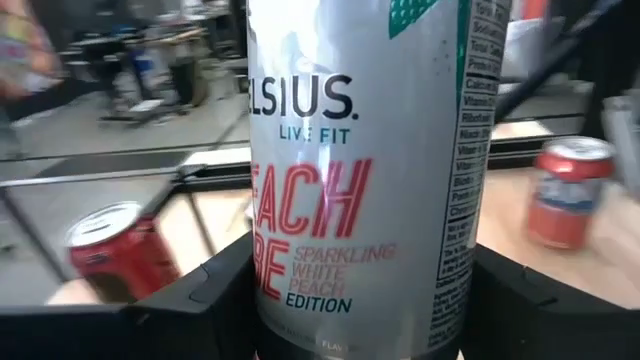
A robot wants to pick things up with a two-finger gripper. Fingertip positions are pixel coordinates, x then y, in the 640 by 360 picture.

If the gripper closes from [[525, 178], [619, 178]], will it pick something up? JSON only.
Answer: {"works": true}

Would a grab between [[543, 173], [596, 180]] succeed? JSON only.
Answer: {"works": false, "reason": "too_narrow"}

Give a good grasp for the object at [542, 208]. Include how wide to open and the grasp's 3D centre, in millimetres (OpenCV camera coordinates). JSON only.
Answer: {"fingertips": [[525, 166], [622, 185]], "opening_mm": 86, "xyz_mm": [270, -8, 350]}

